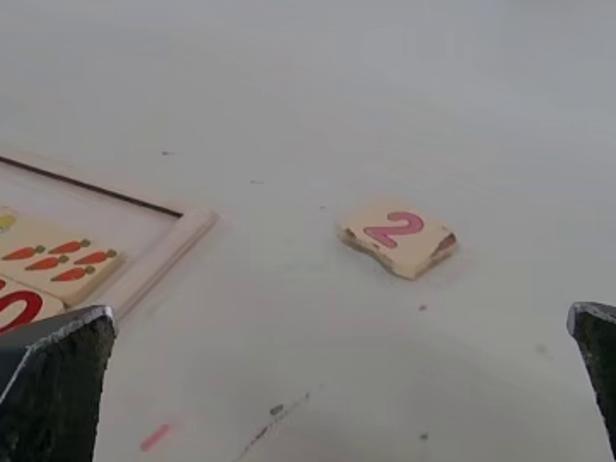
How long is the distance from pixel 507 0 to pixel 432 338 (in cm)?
30.9

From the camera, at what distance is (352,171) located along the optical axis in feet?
0.889

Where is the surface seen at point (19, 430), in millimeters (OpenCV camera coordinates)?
(-30, 21, 67)

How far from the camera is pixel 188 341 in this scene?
19.3 centimetres

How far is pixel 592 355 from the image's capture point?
9.6 cm

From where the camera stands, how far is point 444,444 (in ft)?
0.546

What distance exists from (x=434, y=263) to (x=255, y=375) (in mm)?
77

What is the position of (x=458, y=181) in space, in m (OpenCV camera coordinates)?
(0.058, -0.019, 0.267)

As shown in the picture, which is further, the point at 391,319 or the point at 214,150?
the point at 214,150

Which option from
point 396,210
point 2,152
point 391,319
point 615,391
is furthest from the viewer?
point 2,152

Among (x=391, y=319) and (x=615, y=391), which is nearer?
(x=615, y=391)

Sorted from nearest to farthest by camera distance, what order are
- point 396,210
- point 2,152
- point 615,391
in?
point 615,391, point 396,210, point 2,152

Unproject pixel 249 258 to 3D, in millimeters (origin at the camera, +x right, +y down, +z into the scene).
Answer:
(-20, 9, 225)

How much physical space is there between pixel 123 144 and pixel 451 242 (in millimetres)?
143

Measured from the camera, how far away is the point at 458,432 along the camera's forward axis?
17.0cm

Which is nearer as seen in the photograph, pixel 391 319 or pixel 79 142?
pixel 391 319

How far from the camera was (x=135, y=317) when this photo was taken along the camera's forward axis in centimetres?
20.0

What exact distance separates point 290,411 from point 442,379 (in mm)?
44

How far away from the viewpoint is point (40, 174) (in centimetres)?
26.2

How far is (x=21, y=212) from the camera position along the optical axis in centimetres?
23.6

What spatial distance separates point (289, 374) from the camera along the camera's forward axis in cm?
18.4

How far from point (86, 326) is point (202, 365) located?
0.099 meters
